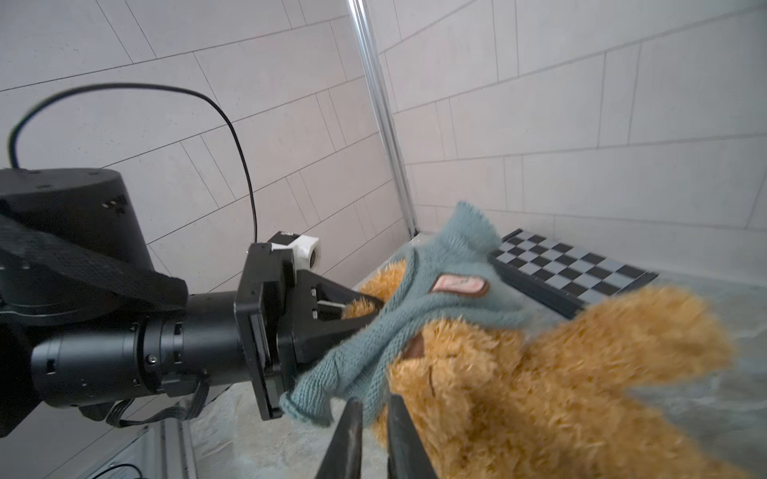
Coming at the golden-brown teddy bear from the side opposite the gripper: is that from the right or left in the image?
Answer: Right
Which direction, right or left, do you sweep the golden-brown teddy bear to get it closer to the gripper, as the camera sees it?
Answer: Left
